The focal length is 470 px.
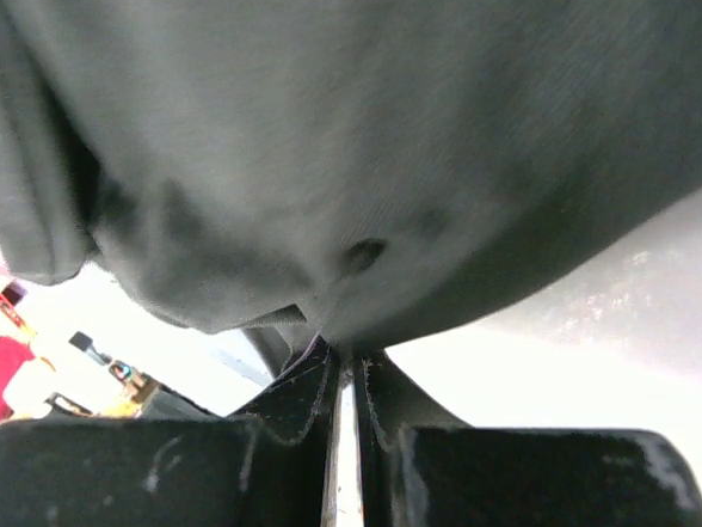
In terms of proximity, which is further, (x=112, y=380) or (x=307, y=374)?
(x=112, y=380)

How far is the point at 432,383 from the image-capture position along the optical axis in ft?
0.604

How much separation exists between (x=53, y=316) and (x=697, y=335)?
2.458ft

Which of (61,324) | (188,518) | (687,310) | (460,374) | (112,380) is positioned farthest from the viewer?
(112,380)

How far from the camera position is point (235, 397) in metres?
0.443

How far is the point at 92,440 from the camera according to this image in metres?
0.033

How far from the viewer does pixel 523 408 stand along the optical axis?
6.36 inches

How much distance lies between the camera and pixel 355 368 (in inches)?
4.10

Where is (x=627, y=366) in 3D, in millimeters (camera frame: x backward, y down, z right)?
(-110, 25, 67)

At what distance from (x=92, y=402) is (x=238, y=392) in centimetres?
65.9

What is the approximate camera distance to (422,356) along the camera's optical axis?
0.169 meters

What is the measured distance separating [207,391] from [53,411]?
0.548 m

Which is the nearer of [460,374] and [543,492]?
[543,492]

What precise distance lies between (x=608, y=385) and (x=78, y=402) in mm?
999

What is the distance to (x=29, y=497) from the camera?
0.031 m

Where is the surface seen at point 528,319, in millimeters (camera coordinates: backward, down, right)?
(-115, 14, 44)

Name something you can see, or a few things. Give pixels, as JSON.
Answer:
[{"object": "cloth", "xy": [373, 141]}]

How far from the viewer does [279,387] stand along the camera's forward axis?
3.56 inches
